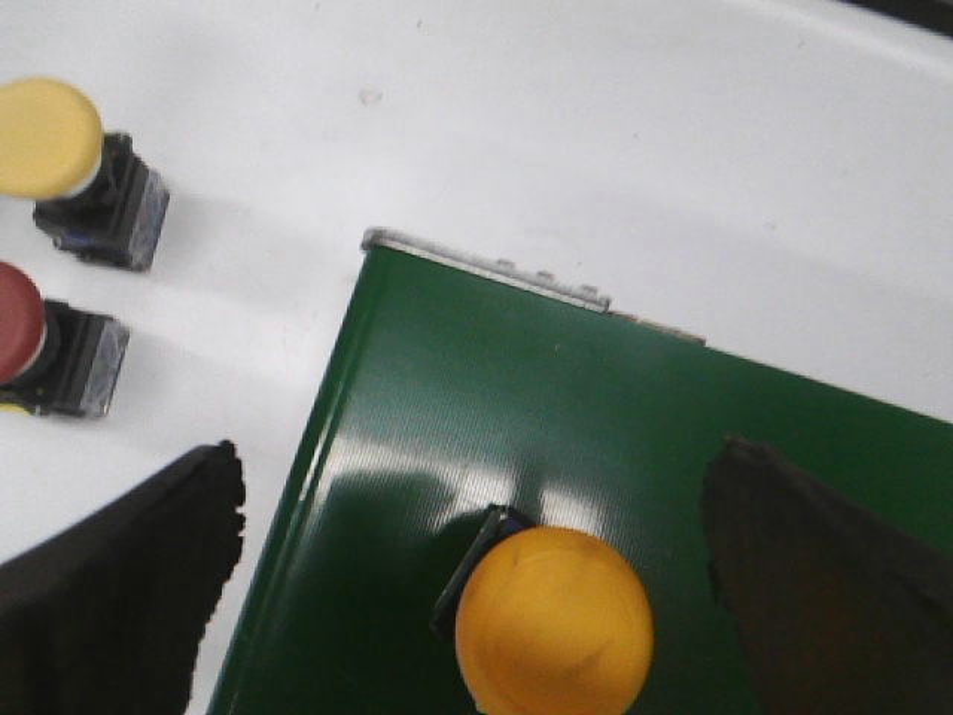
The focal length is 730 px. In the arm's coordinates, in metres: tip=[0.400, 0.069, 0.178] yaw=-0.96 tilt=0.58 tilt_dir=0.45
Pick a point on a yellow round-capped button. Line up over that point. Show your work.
Yellow round-capped button: at (51, 127)
Going straight down, the gripper lands at: (429, 513)
Offset right in the image: about -0.116 m
Offset up in the image: about 0.107 m
Image right, in the arm's axes = (cos(yaw), sin(yaw)) = (cos(-0.96), sin(-0.96)) = (0.574, -0.819)
Image up, in the arm's axes = (-sin(yaw), cos(yaw)) = (0.819, 0.574)
Move = offset right * image right + offset up * image up = -0.116 * (0.574, -0.819) + 0.107 * (0.819, 0.574) = (0.021, 0.156) m
New position = tip + move = (0.400, 0.069) + (0.021, 0.156) = (0.421, 0.225) m
Length of the move = sqrt(0.021^2 + 0.156^2) = 0.157 m
Lined up before the move (within 0.02 m)? 0.157 >= 0.02, so no
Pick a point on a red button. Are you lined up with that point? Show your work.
Red button: at (21, 304)
Going straight down, the gripper lands at: (429, 513)
Offset right in the image: about -0.116 m
Offset up in the image: about 0.054 m
Image right, in the arm's axes = (cos(yaw), sin(yaw)) = (cos(-0.96), sin(-0.96)) = (0.574, -0.819)
Image up, in the arm's axes = (-sin(yaw), cos(yaw)) = (0.819, 0.574)
Move = offset right * image right + offset up * image up = -0.116 * (0.574, -0.819) + 0.054 * (0.819, 0.574) = (-0.022, 0.126) m
New position = tip + move = (0.400, 0.069) + (-0.022, 0.126) = (0.378, 0.195) m
Length of the move = sqrt((-0.022)^2 + 0.126^2) = 0.128 m
Lined up (within 0.02 m)? 0.128 >= 0.02, so no
